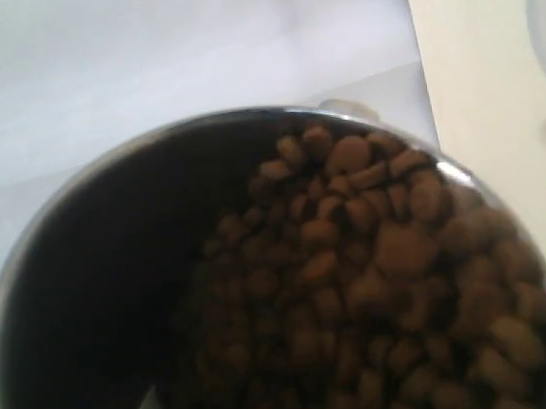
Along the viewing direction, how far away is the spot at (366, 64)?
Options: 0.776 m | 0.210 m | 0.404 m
0.404 m
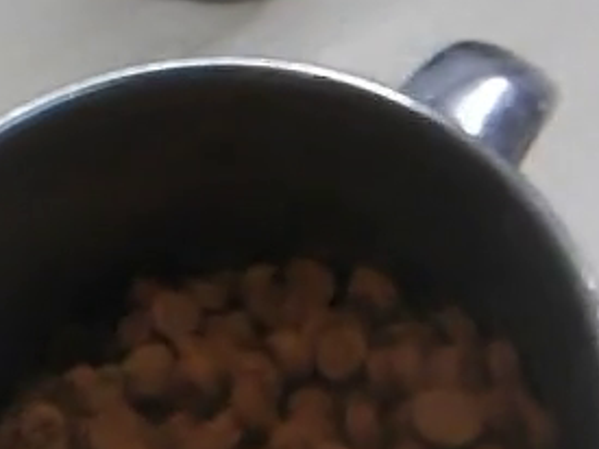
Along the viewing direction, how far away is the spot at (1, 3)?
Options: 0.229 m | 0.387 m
0.229 m
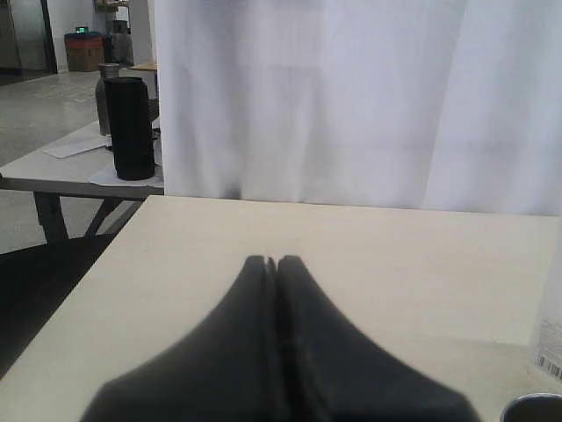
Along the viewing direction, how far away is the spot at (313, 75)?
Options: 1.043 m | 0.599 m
0.599 m
